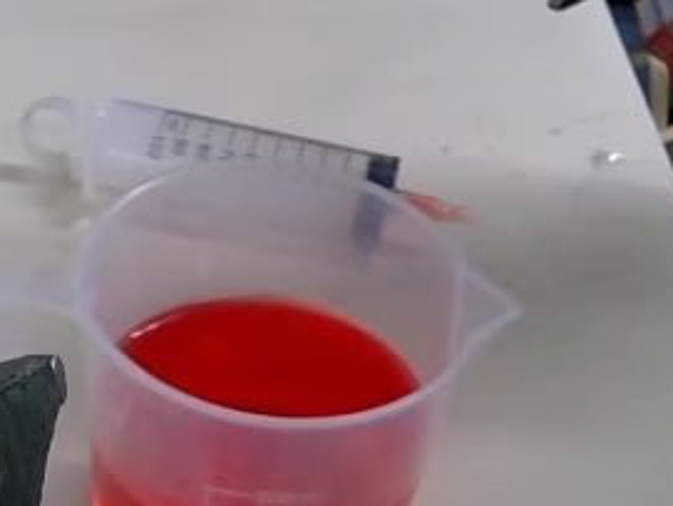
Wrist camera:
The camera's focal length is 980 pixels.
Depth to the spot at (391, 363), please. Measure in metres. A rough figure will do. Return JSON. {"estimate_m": 0.26}
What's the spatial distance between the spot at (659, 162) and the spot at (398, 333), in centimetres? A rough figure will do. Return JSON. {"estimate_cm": 29}
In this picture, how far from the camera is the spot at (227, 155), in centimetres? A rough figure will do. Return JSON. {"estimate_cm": 39}
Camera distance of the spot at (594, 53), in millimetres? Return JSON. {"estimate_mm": 595}
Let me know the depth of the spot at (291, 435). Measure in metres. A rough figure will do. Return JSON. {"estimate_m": 0.20}
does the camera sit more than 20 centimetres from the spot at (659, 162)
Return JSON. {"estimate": true}
